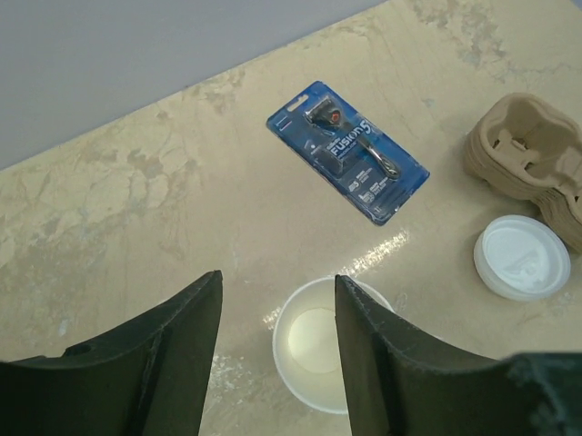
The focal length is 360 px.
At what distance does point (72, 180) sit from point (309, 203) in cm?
28.2

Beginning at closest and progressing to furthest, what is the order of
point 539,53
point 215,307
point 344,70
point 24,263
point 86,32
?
point 215,307
point 86,32
point 24,263
point 344,70
point 539,53

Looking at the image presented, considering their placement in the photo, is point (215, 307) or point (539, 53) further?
point (539, 53)

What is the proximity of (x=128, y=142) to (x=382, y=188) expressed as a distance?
1.045 feet

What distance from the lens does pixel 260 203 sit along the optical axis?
42.1cm

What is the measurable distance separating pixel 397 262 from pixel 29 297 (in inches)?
15.82

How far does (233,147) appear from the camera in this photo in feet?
1.452

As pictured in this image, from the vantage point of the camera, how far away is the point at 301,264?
0.401 metres

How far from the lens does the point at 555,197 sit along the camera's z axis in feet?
1.235

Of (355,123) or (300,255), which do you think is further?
(355,123)

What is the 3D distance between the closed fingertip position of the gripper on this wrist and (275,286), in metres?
0.248

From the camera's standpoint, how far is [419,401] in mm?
52

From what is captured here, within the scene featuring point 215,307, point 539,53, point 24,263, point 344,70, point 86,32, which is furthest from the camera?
point 539,53

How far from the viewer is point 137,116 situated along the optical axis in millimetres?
448

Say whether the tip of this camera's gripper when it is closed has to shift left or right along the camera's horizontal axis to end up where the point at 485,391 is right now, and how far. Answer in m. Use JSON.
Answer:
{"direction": "right", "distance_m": 0.029}

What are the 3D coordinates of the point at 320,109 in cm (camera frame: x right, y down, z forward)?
(3.1, -14.4, 45.6)

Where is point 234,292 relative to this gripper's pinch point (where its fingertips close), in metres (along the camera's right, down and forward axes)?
(-0.060, 0.054, 0.238)

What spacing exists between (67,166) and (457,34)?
573 mm

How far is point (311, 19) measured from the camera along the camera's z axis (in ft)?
1.612

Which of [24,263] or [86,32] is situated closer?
[86,32]

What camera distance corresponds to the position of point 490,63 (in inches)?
20.36

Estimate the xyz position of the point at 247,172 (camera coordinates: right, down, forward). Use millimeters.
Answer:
(-60, -60, 433)

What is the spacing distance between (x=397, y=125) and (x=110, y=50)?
0.349 metres

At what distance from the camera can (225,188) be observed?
1.393 ft

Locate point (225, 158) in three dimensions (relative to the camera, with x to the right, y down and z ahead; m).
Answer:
(-0.087, -0.077, 0.437)

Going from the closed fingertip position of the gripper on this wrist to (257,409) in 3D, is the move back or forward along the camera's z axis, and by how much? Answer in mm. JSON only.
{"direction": "forward", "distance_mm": 203}

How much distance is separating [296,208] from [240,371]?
7.45 inches
